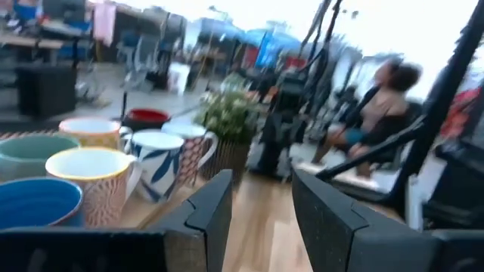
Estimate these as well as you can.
Q1. Tell me the horizontal and vertical moves to align the end effector with the blue mug near (41, 200). (in centimetres)
A1. left: 21.9 centimeters; down: 9.0 centimeters

Q2. how far do the fingers have to go forward to get to the blue-and-white mug near (152, 144)
(in centimetres)
A2. 25.6 centimeters

Q3. How much lateral travel brings the tool tip in line with the handle near (210, 136) (centimetres)?
A3. left: 8.2 centimeters

